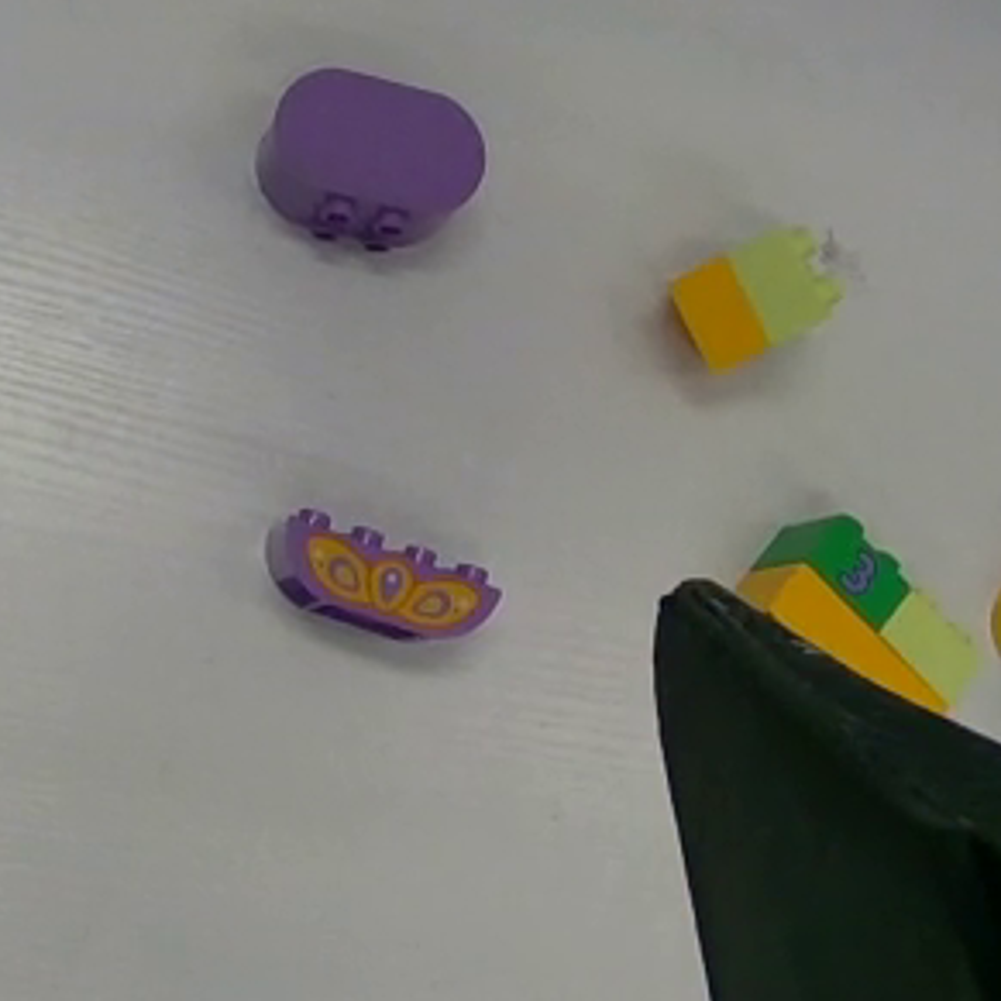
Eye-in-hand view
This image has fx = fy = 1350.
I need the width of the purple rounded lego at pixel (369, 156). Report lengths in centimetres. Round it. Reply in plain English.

Something like 6 cm.

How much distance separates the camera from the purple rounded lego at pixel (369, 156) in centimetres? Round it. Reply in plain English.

The purple rounded lego at pixel (369, 156) sits about 38 cm away.

